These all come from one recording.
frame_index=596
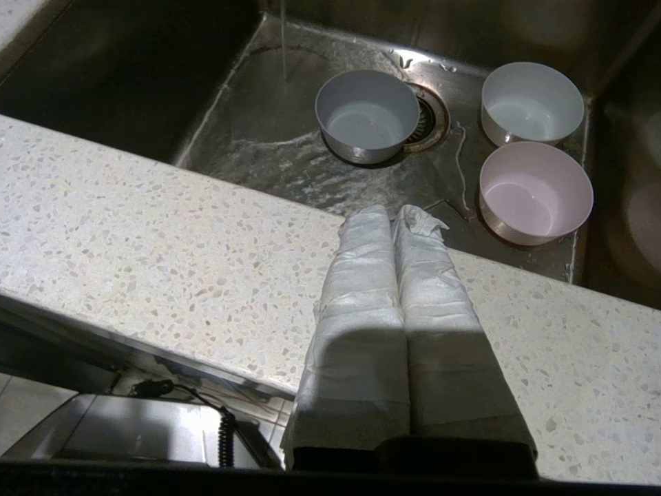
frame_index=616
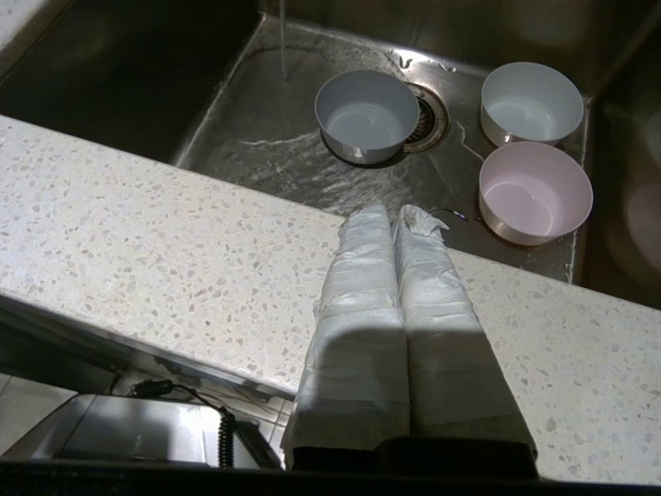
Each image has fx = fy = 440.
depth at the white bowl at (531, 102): 55.6 centimetres
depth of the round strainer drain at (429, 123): 55.9 centimetres
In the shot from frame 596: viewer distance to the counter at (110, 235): 23.9 centimetres
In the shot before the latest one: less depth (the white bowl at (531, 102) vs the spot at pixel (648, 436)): The spot at pixel (648, 436)
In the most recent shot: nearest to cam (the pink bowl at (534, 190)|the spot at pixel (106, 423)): The pink bowl at (534, 190)
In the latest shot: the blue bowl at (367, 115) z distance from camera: 55.2 centimetres
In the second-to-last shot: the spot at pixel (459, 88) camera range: 58.7 centimetres
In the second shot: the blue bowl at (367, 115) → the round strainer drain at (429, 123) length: 8.0 centimetres
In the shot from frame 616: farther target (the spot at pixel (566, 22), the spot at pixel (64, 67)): The spot at pixel (566, 22)
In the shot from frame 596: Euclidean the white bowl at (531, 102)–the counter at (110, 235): 52.3 centimetres
